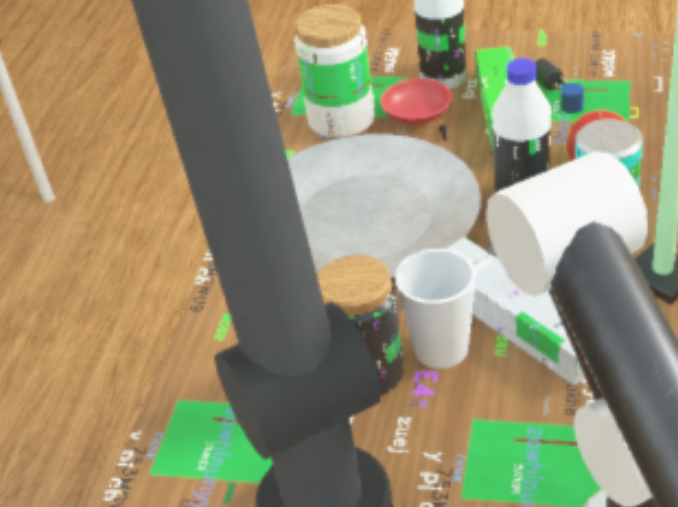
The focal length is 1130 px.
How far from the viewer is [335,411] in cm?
82.4

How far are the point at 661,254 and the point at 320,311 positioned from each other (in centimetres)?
44.8

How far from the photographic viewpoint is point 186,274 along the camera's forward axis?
263.1cm

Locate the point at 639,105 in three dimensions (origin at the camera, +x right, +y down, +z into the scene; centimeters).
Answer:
(36.5, -17.9, 136.7)

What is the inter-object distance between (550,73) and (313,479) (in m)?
0.710

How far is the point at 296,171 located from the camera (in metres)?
1.320

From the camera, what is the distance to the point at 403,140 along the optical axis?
52.47 inches

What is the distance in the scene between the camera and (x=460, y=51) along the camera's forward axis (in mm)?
1417

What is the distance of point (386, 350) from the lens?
1023 mm

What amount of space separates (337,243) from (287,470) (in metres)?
0.398

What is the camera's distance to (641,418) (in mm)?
688

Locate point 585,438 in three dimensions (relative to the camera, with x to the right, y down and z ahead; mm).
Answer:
(178, 134, 807)

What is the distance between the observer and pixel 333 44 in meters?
1.302
